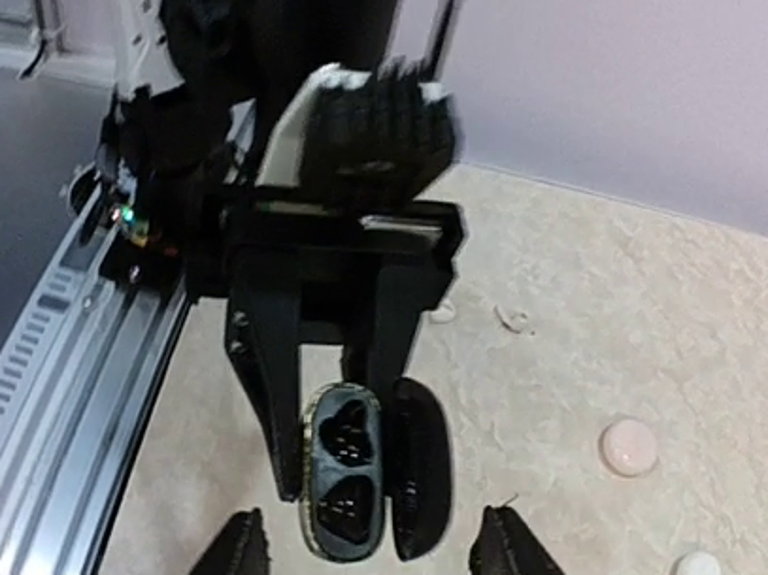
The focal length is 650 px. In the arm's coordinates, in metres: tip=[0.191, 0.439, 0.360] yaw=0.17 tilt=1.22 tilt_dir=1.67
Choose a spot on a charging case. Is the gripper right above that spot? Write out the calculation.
Charging case: at (346, 472)
Where the gripper would land: below the image
Gap right in the image ~ 0.006 m
Gap up in the image ~ 0.039 m
Image right, in the arm's axes = (cos(yaw), sin(yaw)) = (cos(0.17), sin(0.17)) = (0.986, 0.169)
Image up, in the arm's axes = (-sin(yaw), cos(yaw)) = (-0.169, 0.986)
Move = gap right * image right + gap up * image up = 0.006 * (0.986, 0.169) + 0.039 * (-0.169, 0.986) = (-0.001, 0.039) m
Target = tip + move = (0.191, 0.439) + (-0.001, 0.039) = (0.190, 0.478) m
Length of the move = sqrt((-0.001)**2 + 0.039**2) = 0.039 m
Lined up (within 0.02 m)? 0.039 >= 0.02, so no
